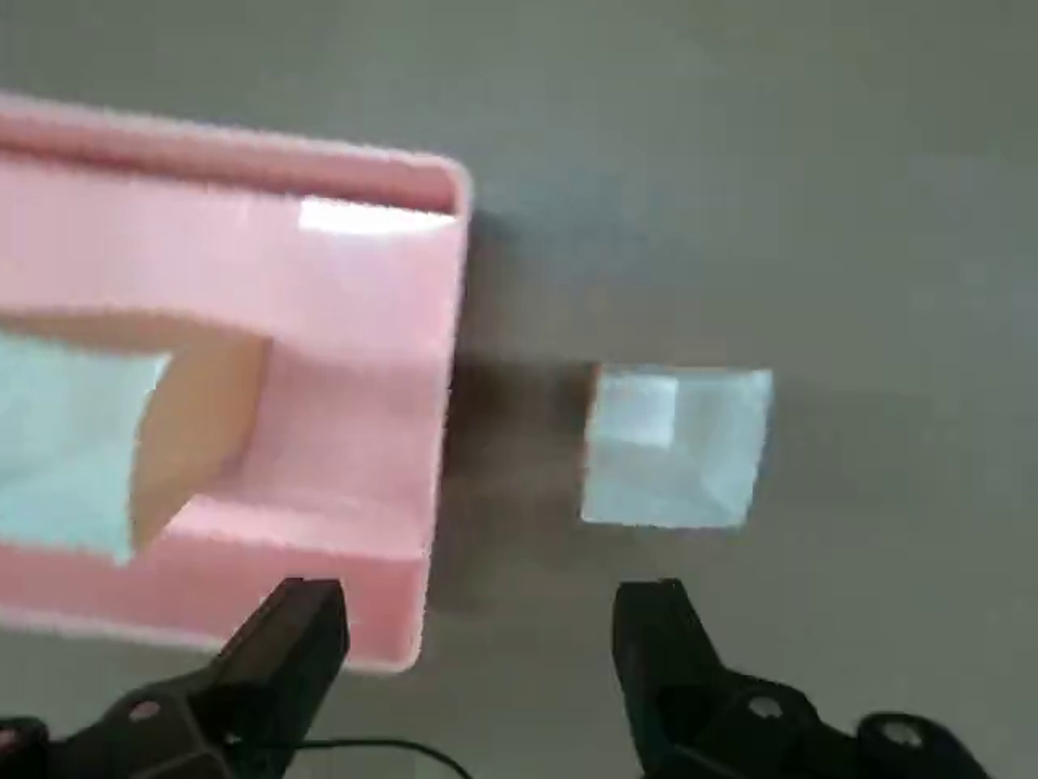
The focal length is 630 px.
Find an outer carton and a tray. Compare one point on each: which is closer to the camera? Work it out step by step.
Outer carton: pixel (673, 447), depth ≈ 27.0 cm
Tray: pixel (373, 276), depth ≈ 36.7 cm
Comparison: 27.0 < 36.7
Closer to the camera: outer carton
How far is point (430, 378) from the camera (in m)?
0.377
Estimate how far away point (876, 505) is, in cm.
38.8
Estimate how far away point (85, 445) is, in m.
0.242
